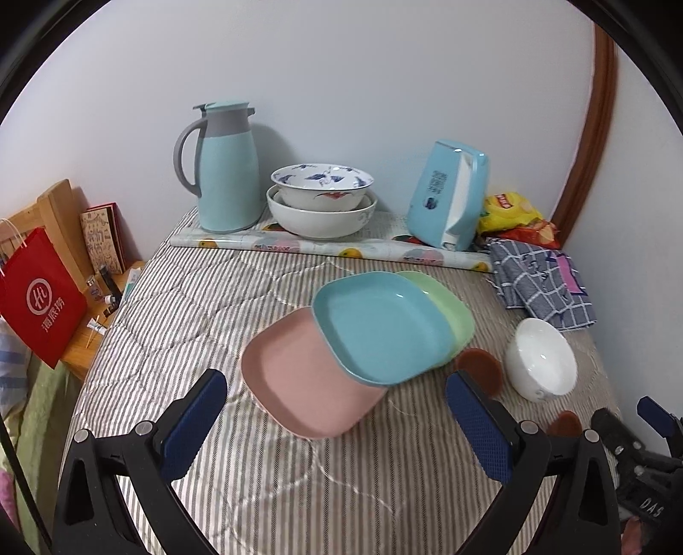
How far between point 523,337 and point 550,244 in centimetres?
27.5

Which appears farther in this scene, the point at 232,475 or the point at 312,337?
the point at 312,337

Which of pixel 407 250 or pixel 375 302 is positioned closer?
pixel 375 302

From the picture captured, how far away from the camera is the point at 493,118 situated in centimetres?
40.1

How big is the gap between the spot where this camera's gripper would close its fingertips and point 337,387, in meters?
0.151

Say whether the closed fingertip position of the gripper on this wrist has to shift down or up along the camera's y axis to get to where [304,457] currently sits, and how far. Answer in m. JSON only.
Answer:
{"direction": "down", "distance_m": 0.117}

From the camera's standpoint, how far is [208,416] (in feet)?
0.281

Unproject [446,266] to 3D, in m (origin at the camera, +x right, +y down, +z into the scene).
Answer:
(0.192, -0.054, 0.433)

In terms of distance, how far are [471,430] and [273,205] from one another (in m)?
0.395

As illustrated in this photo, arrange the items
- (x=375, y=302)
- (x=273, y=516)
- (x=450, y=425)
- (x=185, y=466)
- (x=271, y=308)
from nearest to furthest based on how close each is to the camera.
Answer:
(x=185, y=466)
(x=273, y=516)
(x=450, y=425)
(x=375, y=302)
(x=271, y=308)

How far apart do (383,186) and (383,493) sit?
1.798ft

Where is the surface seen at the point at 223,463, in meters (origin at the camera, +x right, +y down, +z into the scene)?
(-0.110, 0.160, 0.198)

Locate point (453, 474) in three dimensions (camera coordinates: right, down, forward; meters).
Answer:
(0.119, 0.183, 0.206)

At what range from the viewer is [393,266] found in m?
0.427

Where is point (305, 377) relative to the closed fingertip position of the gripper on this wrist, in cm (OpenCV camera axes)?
(-3.4, 5.2, 14.3)

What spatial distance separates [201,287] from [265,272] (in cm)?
10.1

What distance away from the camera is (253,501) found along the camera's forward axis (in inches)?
6.97

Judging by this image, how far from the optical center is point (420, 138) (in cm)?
45.5

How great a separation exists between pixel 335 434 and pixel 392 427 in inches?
2.42

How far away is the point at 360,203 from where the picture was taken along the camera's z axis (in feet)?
1.509

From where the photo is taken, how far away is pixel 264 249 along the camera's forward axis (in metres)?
0.414

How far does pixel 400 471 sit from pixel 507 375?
7.94 inches

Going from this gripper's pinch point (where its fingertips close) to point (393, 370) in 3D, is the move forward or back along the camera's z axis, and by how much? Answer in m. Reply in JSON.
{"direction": "forward", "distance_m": 0.116}

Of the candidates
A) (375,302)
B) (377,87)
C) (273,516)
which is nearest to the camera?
(273,516)

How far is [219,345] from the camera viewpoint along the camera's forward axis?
292 mm

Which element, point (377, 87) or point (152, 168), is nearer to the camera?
point (377, 87)

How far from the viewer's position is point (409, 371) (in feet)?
0.791
